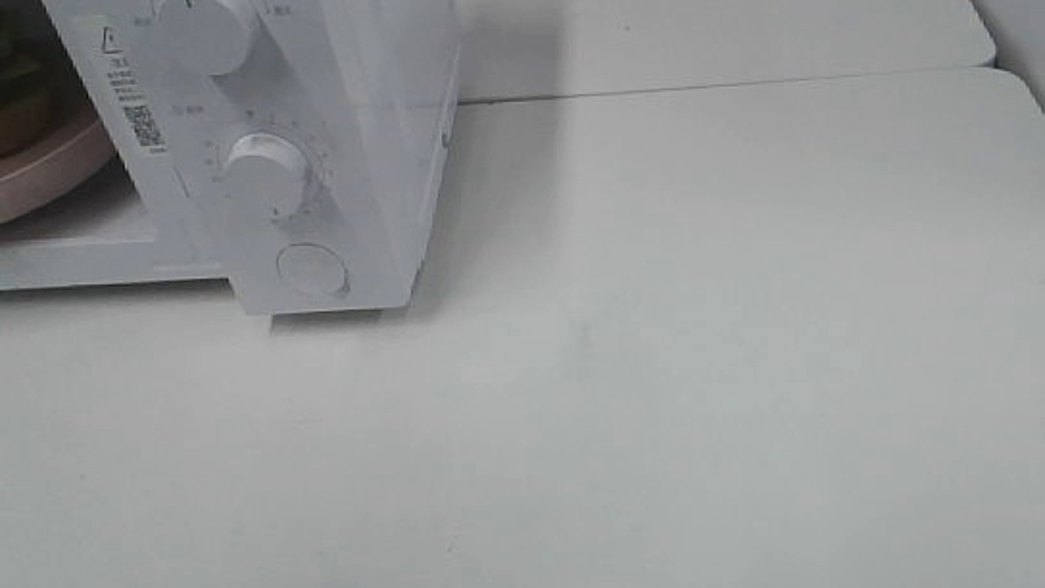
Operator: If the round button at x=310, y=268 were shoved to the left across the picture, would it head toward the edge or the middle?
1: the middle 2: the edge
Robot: 2
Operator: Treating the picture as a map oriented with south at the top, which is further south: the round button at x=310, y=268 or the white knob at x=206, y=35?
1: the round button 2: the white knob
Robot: 2
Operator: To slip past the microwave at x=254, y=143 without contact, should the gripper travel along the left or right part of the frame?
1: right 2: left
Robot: 1
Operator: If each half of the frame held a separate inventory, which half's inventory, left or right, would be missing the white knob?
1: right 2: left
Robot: 1
